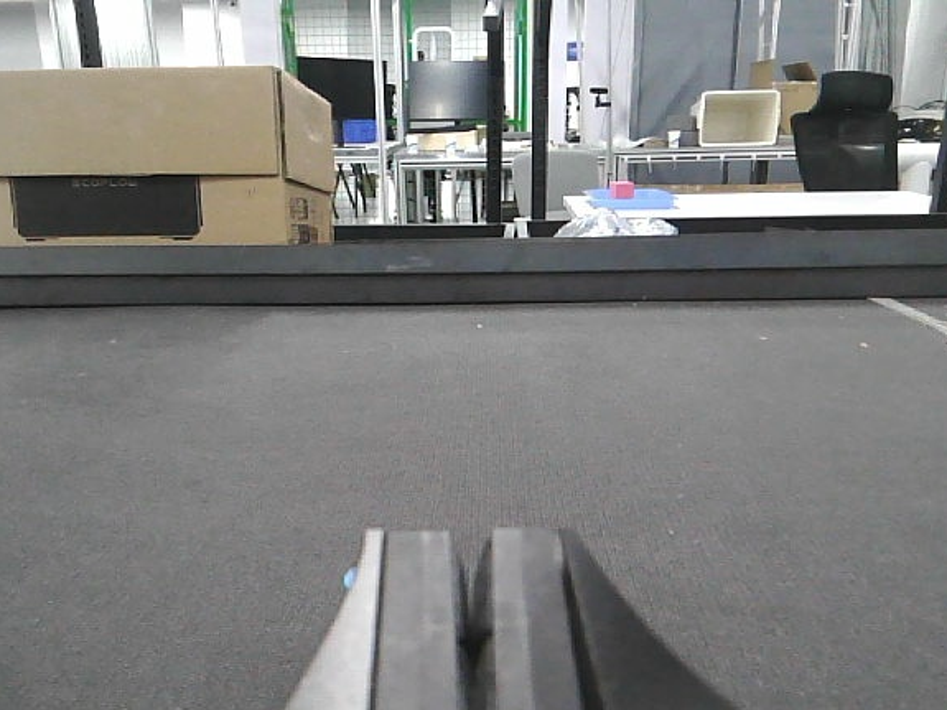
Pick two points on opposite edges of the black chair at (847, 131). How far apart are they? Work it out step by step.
True size ~ 37.0 cm
Opposite edges: (793, 131), (898, 131)
Apparent size = 898 - 793 = 105 px
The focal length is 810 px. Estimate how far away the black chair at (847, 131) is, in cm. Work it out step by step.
Depth = focal length * true size / apparent size = 810 * 37.0 / 105 = 285.4 cm
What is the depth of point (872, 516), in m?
0.474
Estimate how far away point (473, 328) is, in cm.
90.6
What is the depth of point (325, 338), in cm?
88.7
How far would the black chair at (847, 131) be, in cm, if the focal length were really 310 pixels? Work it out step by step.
Depth = focal length * true size / apparent size = 310 * 37.0 / 105 = 109.2 cm
